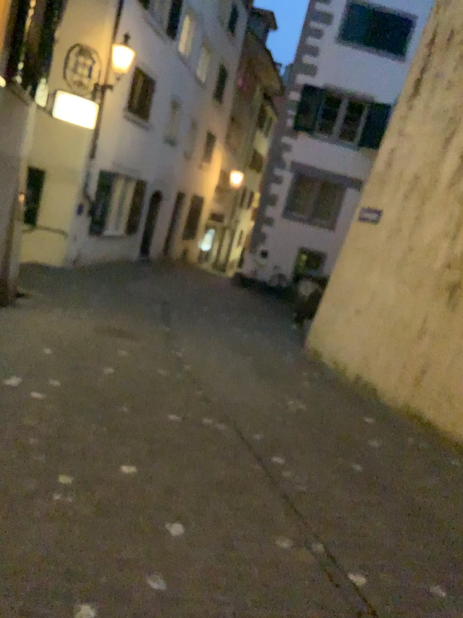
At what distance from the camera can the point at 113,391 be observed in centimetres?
468

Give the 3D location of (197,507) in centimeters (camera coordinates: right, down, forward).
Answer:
(-18, 114, 290)

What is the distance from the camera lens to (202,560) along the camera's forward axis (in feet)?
7.87

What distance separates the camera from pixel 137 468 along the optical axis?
10.5ft

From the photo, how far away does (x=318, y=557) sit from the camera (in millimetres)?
2686

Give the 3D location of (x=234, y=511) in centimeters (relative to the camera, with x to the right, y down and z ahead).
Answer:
(2, 119, 296)

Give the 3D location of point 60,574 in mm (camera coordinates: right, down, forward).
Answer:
(-670, 1069, 2047)

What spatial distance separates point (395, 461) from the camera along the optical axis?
14.8 ft

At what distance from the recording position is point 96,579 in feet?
6.81

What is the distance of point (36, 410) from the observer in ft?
12.1

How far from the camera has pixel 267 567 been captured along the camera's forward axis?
248cm

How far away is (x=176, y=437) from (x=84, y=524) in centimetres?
154

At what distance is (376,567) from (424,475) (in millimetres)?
1769

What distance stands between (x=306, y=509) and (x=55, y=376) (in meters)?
2.52

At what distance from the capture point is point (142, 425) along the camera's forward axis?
13.2 feet
